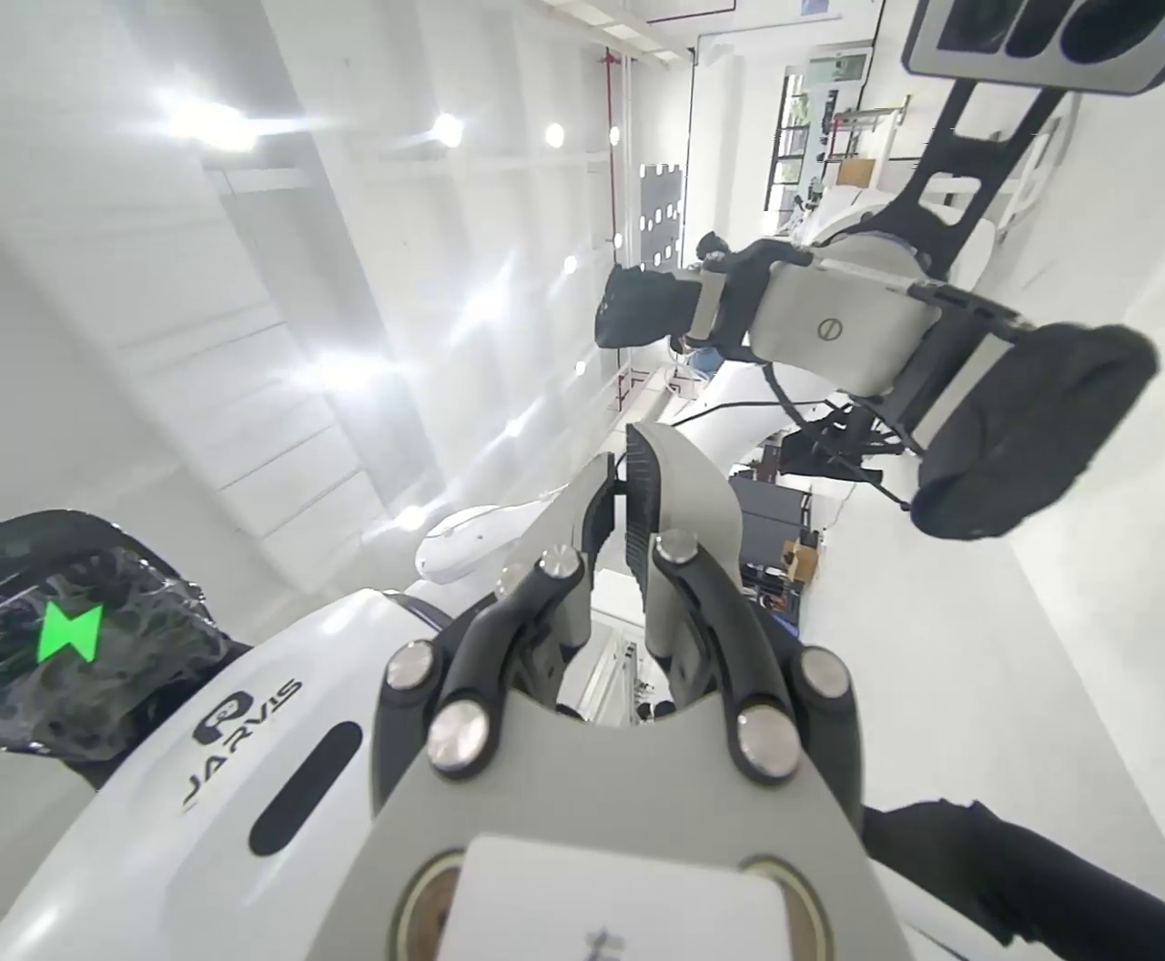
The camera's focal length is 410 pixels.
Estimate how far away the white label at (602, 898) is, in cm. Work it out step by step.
Physical span ≈ 3.9 cm
Edge pixels: (454, 898), (783, 898)
Span in the image = 783 - 454 = 329 px
Depth = focal length × physical span / span in the image = 410 × 3.9 / 329 = 4.9 cm
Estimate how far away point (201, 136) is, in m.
2.872
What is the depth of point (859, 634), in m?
2.559
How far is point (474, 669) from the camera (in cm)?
6.7
